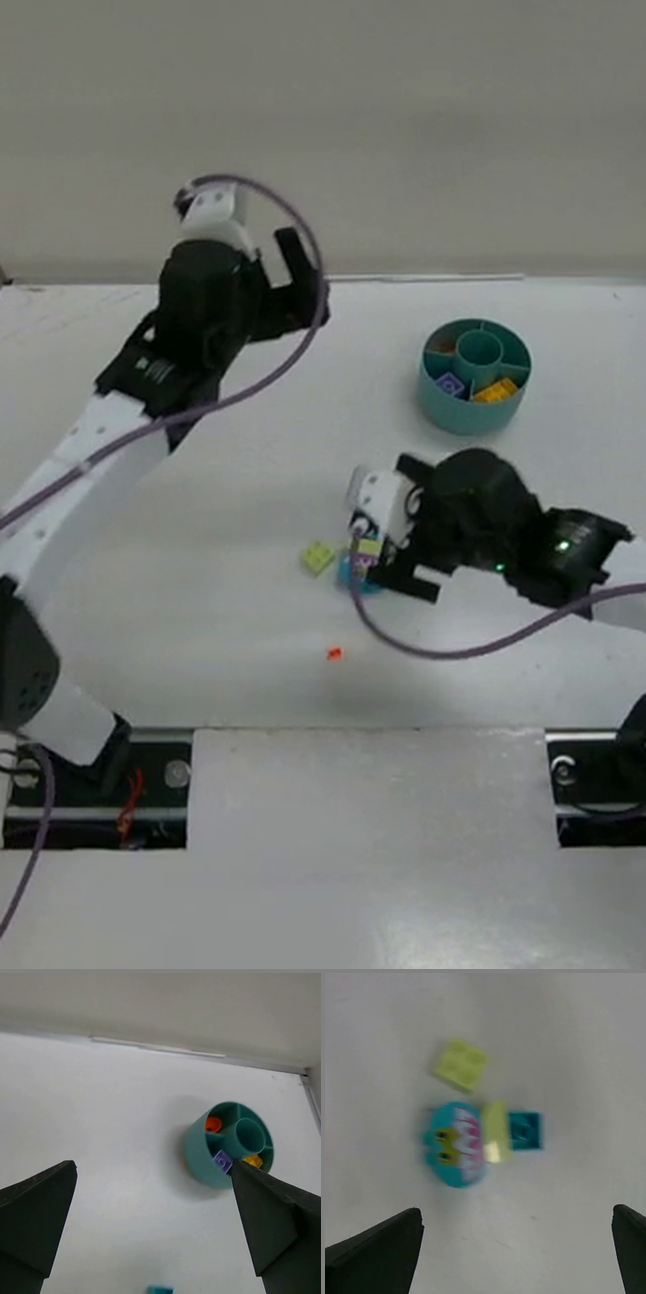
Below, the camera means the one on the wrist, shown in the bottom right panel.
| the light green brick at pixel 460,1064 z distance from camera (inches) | 10.2 |
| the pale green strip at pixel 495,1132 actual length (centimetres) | 4.6 |
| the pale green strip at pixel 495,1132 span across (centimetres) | 1.9 |
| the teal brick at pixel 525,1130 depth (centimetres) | 28.1 |
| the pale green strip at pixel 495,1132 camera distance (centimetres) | 25.8 |
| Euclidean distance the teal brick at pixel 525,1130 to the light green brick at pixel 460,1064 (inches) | 2.9 |
